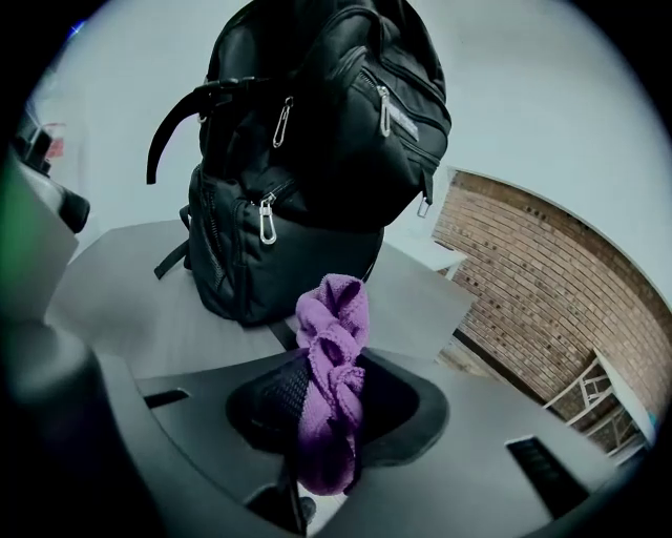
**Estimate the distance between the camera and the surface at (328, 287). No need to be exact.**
about 107 mm

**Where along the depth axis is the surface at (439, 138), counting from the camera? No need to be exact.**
about 162 mm

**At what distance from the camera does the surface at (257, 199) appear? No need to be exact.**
about 134 mm

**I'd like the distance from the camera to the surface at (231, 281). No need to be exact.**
about 161 mm

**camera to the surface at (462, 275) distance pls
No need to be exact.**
about 1249 mm

